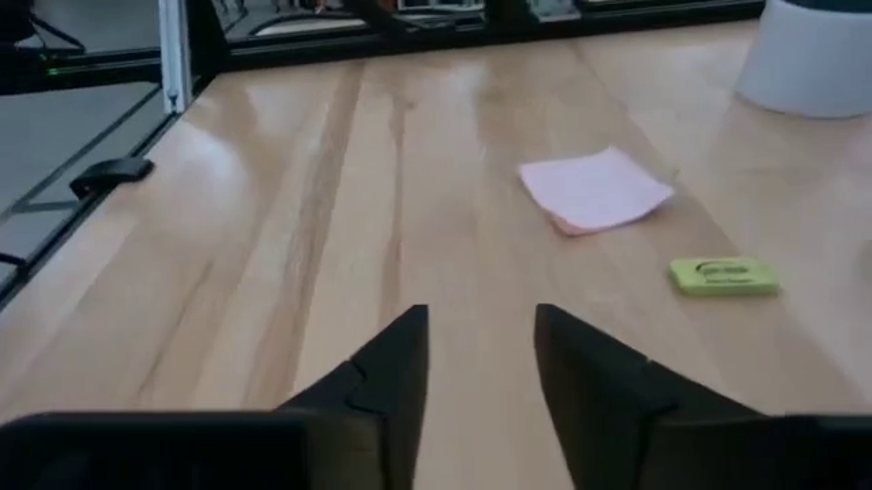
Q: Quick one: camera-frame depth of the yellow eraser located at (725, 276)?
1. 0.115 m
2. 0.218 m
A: 2.
